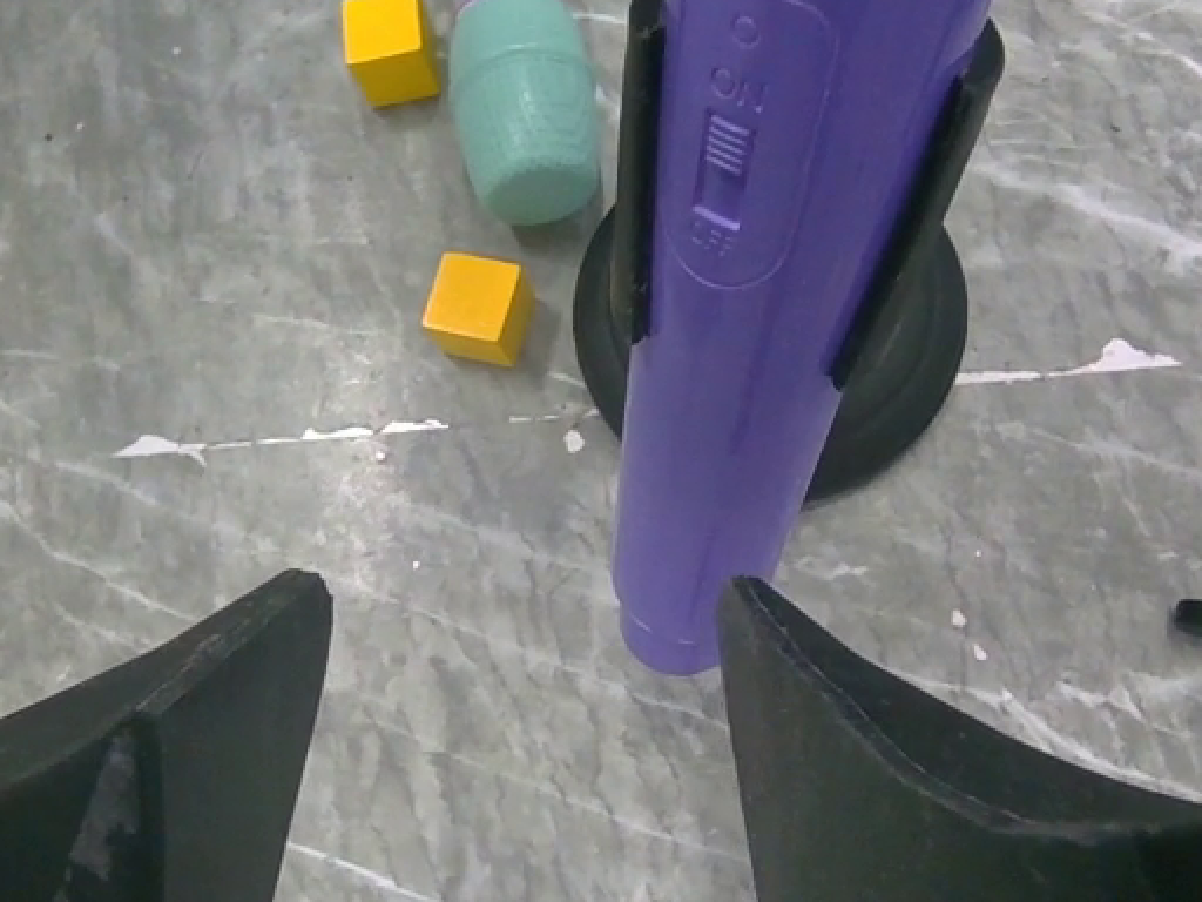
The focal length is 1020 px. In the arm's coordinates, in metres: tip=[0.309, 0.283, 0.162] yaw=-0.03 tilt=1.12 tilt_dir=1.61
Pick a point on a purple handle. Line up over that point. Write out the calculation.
Purple handle: pixel (829, 5)
Where the gripper would land: (612, 663)
Error right in the picture ~ 0.042 m
Error up in the picture ~ 0.046 m
Picture right, in the arm's axes = (cos(yaw), sin(yaw)) = (cos(-0.03), sin(-0.03)) = (1.000, -0.030)
Picture up, in the arm's axes = (-sin(yaw), cos(yaw)) = (0.030, 1.000)
Move = error right * picture right + error up * picture up = 0.042 * (1.000, -0.030) + 0.046 * (0.030, 1.000) = (0.043, 0.045) m
Goal = tip + move = (0.309, 0.283) + (0.043, 0.045) = (0.352, 0.328) m
Distance to move = sqrt(0.043**2 + 0.045**2) = 0.062 m
Lined up already (within 0.02 m)? 0.062 >= 0.02, so no
